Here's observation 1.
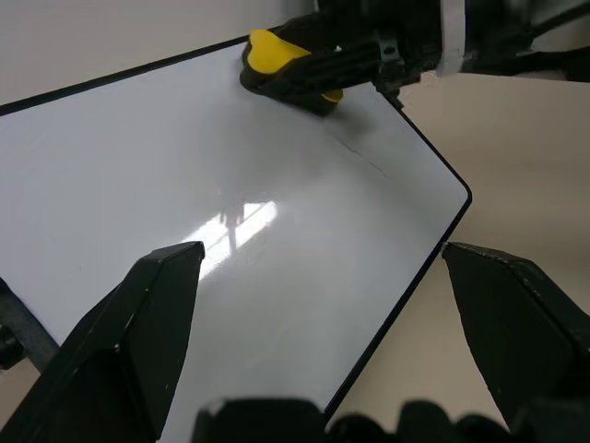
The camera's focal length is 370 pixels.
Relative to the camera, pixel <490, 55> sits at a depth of 196 millimetres.
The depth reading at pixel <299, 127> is 244 millimetres.
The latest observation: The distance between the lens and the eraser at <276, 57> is 222 millimetres.
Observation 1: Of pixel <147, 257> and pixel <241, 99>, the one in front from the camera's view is pixel <147, 257>.
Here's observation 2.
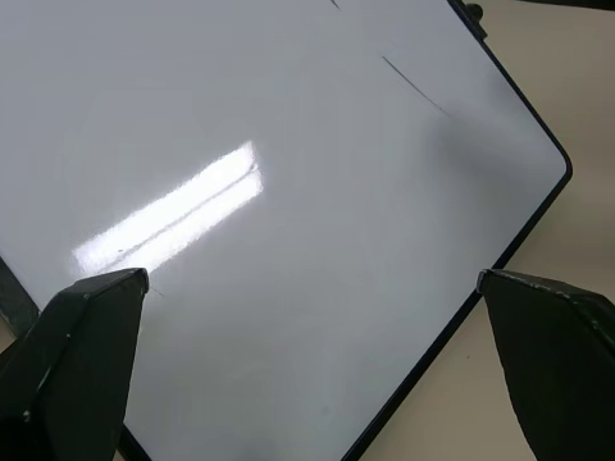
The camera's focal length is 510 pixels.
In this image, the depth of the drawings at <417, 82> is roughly 265 millimetres.
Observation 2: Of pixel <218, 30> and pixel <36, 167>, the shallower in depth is pixel <36, 167>.
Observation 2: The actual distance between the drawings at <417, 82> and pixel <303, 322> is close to 148 millimetres.
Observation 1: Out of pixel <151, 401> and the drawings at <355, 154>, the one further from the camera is the drawings at <355, 154>.
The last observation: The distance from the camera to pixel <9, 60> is 160 millimetres.
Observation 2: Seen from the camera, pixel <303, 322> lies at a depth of 186 millimetres.
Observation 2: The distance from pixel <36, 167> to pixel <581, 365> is 152 millimetres.
